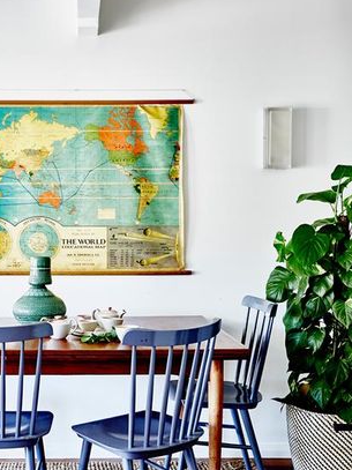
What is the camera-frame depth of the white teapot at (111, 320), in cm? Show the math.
Opposite edges: (92, 312), (125, 312)
Real size across the view ≈ 14.3 cm
Apparent size = 125 - 92 = 33 px
Focal length ≈ 690 px
Distance = focal length × real size / apparent size = 690 × 14.3 / 33 = 299.0 cm
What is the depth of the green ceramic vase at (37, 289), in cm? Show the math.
Opposite edges: (38, 256), (38, 321)
Real size across the view ≈ 29.6 cm
Apparent size = 321 - 256 = 65 px
Distance = focal length × real size / apparent size = 690 × 29.6 / 65 = 314.2 cm
